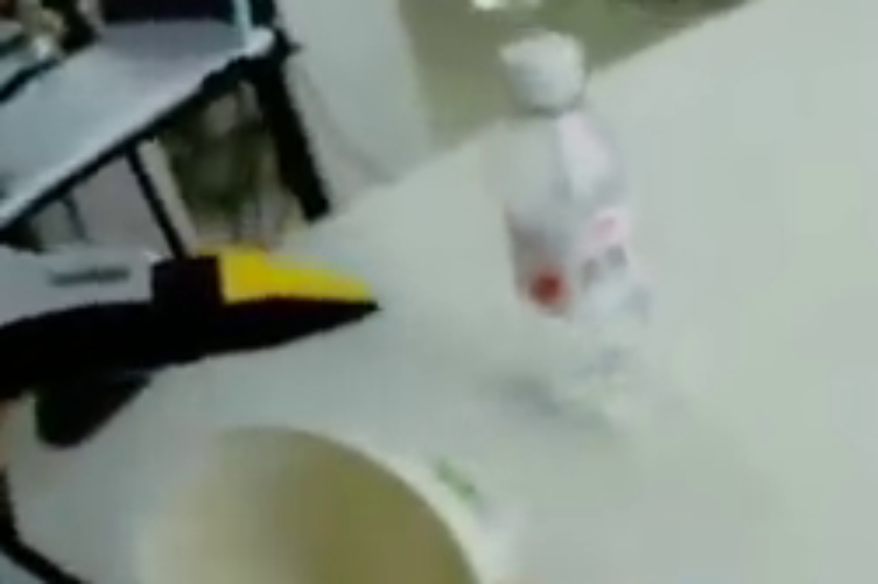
Operator: Would the camera flash's light be weaker by the time it reached the paper cup seen at (288, 533) than at the bottle seen at (568, 218)?
Robot: no
Operator: If you cut the photo vertically between the bottle seen at (568, 218) and the paper cup seen at (288, 533), would the paper cup seen at (288, 533) be on the left-hand piece?
Robot: yes
Operator: Which one, the bottle seen at (568, 218) or the paper cup seen at (288, 533), is not the leftmost of the two?
Robot: the bottle
Operator: Plotting raw top-origin pixel (x, y) centers on a standard y-up chart, which point sits nearer the chart's top, the bottle seen at (568, 218) or the paper cup seen at (288, 533)?
Robot: the paper cup
Operator: To stretch a string straight from the camera to one object, which needs the longer string, the bottle seen at (568, 218) or the paper cup seen at (288, 533)?
Robot: the bottle
